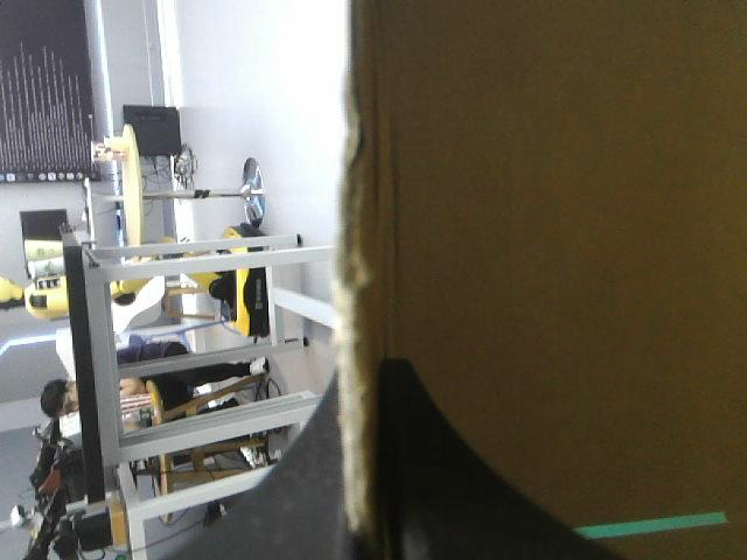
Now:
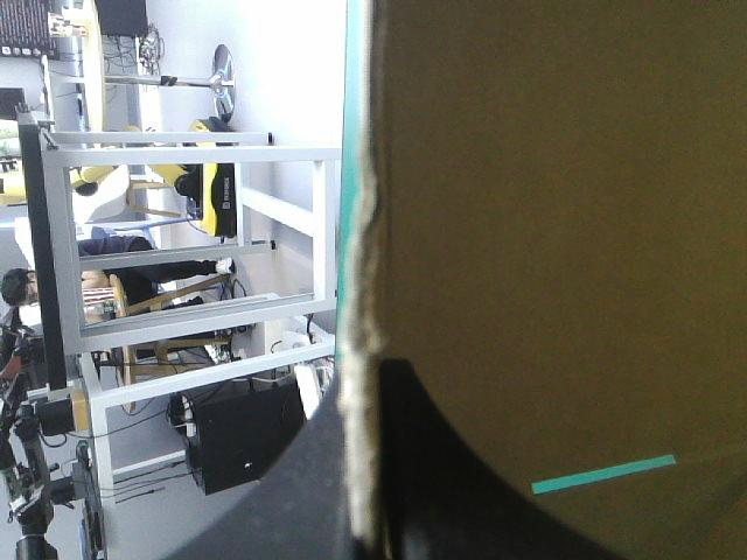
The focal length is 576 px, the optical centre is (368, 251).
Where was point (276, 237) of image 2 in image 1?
[308, 334]
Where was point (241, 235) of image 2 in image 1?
[273, 334]
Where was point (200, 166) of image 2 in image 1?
[232, 271]
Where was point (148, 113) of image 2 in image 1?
[183, 225]
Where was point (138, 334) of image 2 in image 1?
[174, 441]
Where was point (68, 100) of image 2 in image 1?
[108, 217]
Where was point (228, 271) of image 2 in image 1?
[262, 370]
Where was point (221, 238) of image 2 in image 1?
[254, 338]
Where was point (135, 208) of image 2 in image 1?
[171, 313]
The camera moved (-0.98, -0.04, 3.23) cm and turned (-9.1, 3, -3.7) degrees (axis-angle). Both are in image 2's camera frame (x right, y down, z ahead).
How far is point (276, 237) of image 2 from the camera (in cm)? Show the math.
In image 1: (308, 334)
Lens distortion: small
Without the rotation = (308, 334) rotated by (9.1, -3, 3.7) degrees = (276, 237)
Disparity in x = 276 - 276 = 0 px, too small to triangulate
Depth by eye ≈ 287.5 cm
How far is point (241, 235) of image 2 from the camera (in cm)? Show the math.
In image 1: (273, 334)
Lens distortion: small
Without the rotation = (273, 334) rotated by (9.1, -3, 3.7) degrees = (240, 235)
Disparity in x = 240 - 241 = -1 px, too small to triangulate
Depth by eye ≈ 297.7 cm
